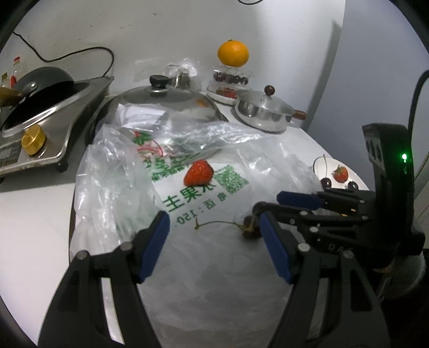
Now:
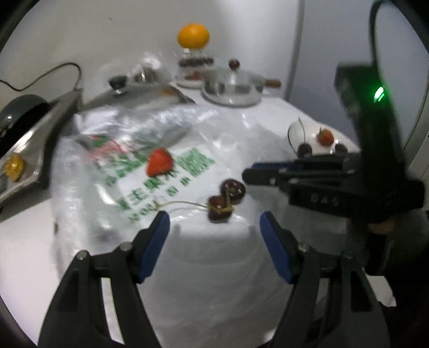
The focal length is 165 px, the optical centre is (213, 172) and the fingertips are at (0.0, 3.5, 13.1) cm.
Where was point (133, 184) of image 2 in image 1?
[170, 190]
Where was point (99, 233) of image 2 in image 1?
[129, 231]
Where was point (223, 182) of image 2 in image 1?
[256, 203]
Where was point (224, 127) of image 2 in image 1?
[262, 151]
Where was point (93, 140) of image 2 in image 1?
[134, 135]
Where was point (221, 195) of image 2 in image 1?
[252, 215]
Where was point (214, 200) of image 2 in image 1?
[247, 219]
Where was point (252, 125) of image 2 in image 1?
[288, 155]
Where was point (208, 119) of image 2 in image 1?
[250, 141]
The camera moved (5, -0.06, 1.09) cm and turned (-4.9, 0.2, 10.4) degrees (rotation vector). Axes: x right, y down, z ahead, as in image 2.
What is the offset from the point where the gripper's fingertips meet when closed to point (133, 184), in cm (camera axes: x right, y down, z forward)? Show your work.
In image 1: (170, 190)
Lens distortion: too large to triangulate
Depth ≈ 19.9 cm
Right of the camera ≈ -10.5 cm
Down from the camera ≈ 1.6 cm
From the fingertips = (right, down, depth) − fingertips = (-10.5, 1.6, 19.9) − (0.0, 3.5, 13.1) = (-10.5, -1.9, 6.8) cm
Between the fingers? no
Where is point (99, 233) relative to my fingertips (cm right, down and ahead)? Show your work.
In image 1: (129, 231)
Lens distortion: too large to triangulate
Depth ≈ 14.7 cm
Right of the camera ≈ -13.2 cm
Down from the camera ≈ 7.0 cm
From the fingertips = (right, down, depth) − fingertips = (-13.2, 7.0, 14.7) − (0.0, 3.5, 13.1) = (-13.2, 3.5, 1.6) cm
Between the fingers? no
